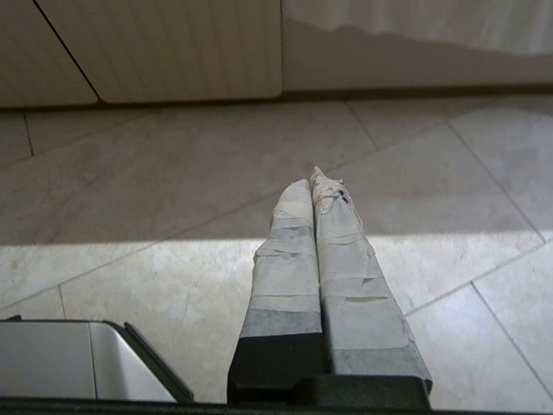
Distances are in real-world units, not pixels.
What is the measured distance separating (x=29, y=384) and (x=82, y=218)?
1.436 feet

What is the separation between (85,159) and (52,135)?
0.126 metres

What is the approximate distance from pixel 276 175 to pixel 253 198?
0.252ft

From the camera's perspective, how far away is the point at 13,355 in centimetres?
44.7

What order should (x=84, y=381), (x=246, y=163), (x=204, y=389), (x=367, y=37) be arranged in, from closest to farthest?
1. (x=84, y=381)
2. (x=204, y=389)
3. (x=367, y=37)
4. (x=246, y=163)

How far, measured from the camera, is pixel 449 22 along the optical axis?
0.686 metres

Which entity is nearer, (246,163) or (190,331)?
(190,331)

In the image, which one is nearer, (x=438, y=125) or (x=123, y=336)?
(x=123, y=336)

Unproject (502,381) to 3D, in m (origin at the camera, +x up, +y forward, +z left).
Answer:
(-0.304, 0.633, -0.395)

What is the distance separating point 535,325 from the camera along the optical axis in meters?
0.672

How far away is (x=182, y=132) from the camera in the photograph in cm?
90.0

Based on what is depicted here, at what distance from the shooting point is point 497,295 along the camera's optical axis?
699 millimetres

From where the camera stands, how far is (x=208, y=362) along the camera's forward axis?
0.664 metres

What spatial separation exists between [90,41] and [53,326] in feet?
1.791

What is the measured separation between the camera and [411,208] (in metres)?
0.783

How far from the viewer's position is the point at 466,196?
790mm

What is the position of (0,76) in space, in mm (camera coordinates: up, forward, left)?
(283, 802, 596)

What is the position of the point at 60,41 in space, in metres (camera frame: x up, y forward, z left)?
(0.323, 0.724, 0.422)

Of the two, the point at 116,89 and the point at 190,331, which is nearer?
the point at 190,331

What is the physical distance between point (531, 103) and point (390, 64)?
0.392 m

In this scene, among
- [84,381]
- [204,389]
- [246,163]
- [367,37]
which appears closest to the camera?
[84,381]

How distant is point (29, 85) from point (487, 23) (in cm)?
96.2

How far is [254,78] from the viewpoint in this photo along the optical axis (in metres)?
0.824
